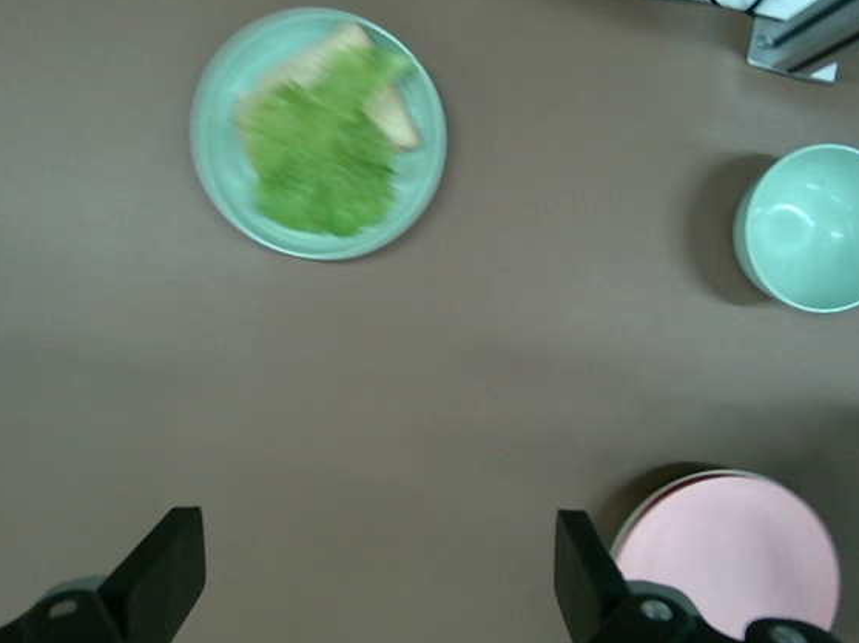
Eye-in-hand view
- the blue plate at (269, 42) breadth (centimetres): 21.1
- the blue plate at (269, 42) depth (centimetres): 47.8
